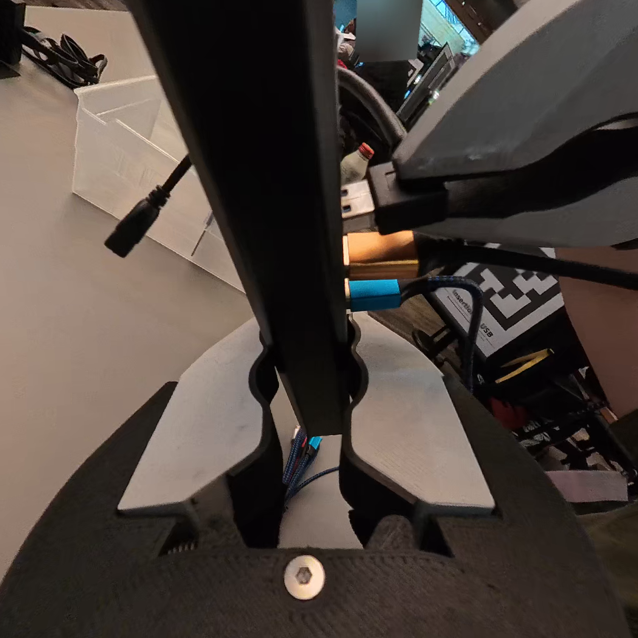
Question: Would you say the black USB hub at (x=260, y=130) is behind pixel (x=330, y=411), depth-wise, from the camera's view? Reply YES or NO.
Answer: NO

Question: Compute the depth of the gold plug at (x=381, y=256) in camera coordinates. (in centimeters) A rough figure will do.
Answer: 9

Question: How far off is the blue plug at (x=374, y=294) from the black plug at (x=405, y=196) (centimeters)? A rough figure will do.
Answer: 3

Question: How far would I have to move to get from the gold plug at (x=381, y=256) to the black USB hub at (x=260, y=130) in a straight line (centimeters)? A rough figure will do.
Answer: 5

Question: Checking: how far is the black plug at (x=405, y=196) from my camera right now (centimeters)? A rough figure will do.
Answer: 8

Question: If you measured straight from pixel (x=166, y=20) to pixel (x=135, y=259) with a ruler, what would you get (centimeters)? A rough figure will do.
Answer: 37

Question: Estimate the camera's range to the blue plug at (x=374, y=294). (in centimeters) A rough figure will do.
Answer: 10

